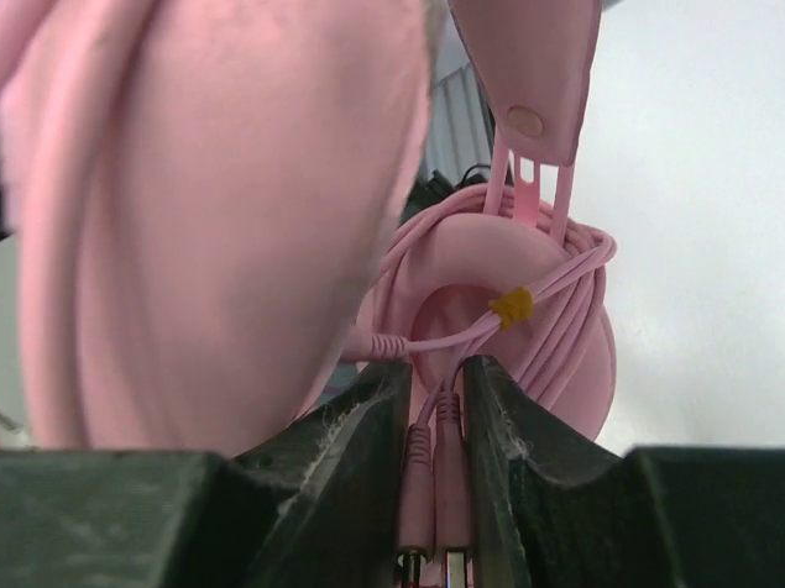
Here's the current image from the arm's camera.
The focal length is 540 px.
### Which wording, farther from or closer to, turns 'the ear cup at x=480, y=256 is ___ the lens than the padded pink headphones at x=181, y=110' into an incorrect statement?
closer to

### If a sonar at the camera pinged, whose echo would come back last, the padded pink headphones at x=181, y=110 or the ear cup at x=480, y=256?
the ear cup

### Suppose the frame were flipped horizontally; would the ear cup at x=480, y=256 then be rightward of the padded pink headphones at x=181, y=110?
no

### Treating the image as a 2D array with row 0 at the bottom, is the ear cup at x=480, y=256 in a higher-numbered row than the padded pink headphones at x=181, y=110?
no

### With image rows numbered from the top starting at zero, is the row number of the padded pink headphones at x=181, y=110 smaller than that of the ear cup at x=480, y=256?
yes

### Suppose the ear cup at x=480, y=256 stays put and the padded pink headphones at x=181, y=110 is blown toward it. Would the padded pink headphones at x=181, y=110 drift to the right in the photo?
yes

